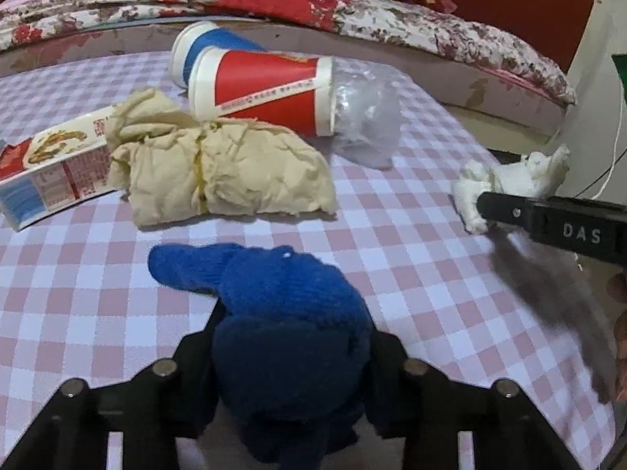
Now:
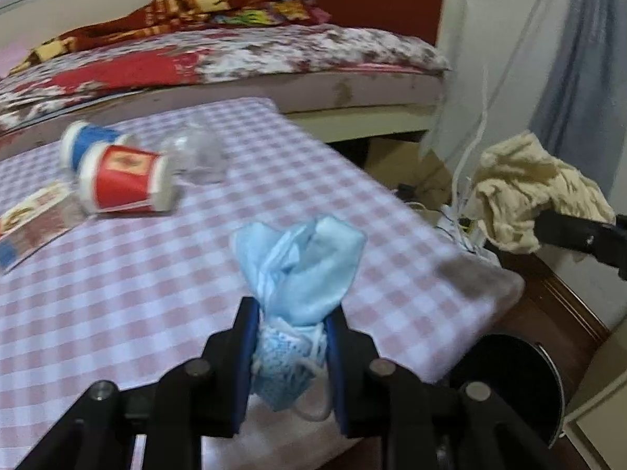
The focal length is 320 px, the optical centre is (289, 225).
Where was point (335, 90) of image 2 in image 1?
[471, 88]
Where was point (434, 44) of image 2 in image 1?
[566, 73]
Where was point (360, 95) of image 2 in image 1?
[490, 102]
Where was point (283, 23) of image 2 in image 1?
[408, 1]
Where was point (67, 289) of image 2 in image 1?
[119, 296]
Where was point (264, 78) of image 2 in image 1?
[403, 50]
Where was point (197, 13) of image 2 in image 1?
out of view
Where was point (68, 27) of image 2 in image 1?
out of view
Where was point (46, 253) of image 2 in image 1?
[92, 213]
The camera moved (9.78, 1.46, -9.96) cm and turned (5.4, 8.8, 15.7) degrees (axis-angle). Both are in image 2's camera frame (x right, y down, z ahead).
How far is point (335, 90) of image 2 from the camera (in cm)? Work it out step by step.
In image 1: (471, 88)
Lens distortion: too large to triangulate
Estimated depth ≈ 73.4 cm
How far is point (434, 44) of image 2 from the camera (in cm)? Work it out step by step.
In image 1: (566, 73)
Lens distortion: too large to triangulate
Estimated depth ≈ 86.8 cm
